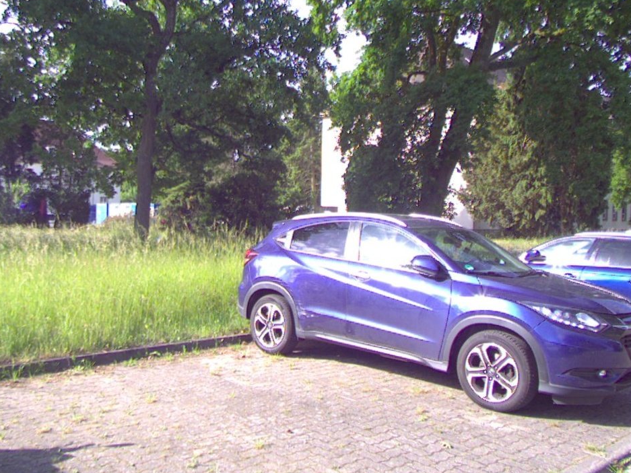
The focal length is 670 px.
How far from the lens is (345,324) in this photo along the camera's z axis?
6880mm

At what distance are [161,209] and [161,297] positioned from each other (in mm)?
27014

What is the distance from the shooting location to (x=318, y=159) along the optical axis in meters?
71.5

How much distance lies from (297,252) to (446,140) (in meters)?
19.1

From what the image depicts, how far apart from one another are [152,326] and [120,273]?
127cm

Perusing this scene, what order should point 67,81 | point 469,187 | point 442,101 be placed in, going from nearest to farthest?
point 67,81 → point 442,101 → point 469,187

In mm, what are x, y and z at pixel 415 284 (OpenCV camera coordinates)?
(900, 420, 6371)

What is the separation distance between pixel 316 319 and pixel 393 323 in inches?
37.9

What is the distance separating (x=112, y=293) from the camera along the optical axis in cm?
793

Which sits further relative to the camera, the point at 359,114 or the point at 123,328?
the point at 359,114

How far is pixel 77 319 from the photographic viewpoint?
713cm

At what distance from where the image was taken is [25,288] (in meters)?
7.03

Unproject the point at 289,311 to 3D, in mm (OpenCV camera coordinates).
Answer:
(-294, 785, 7378)

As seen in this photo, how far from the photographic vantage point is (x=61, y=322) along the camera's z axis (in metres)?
6.98

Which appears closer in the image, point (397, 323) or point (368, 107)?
point (397, 323)

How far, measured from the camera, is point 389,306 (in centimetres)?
652

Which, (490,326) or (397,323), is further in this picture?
(397,323)

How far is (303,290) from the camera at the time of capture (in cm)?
722

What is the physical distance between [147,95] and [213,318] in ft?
52.3

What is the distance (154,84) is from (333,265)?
1426 cm

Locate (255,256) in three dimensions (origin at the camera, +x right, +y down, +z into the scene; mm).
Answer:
(-712, 227, 7810)

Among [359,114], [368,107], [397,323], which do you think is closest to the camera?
[397,323]

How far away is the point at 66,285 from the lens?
25.6ft
